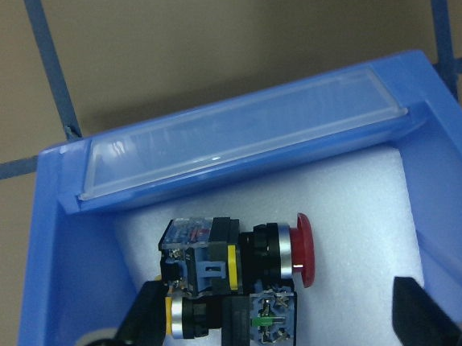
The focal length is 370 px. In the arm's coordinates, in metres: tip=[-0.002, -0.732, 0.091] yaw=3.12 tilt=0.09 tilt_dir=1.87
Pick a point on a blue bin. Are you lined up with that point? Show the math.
Blue bin: pixel (392, 100)
Where the gripper would land: (269, 257)
Offset right in the image: about 0.056 m
Offset up in the image: about 0.078 m
Image right, in the arm's axes = (cos(yaw), sin(yaw)) = (cos(3.12), sin(3.12)) = (-1.000, 0.022)
Image up, in the arm's axes = (-sin(yaw), cos(yaw)) = (-0.022, -1.000)
Move = offset right * image right + offset up * image up = 0.056 * (-1.000, 0.022) + 0.078 * (-0.022, -1.000) = (-0.058, -0.077) m
New position = tip + move = (-0.002, -0.732) + (-0.058, -0.077) = (-0.060, -0.809) m
Length of the move = sqrt((-0.058)^2 + (-0.077)^2) = 0.096 m
Lined up (within 0.02 m)? 0.096 >= 0.02, so no
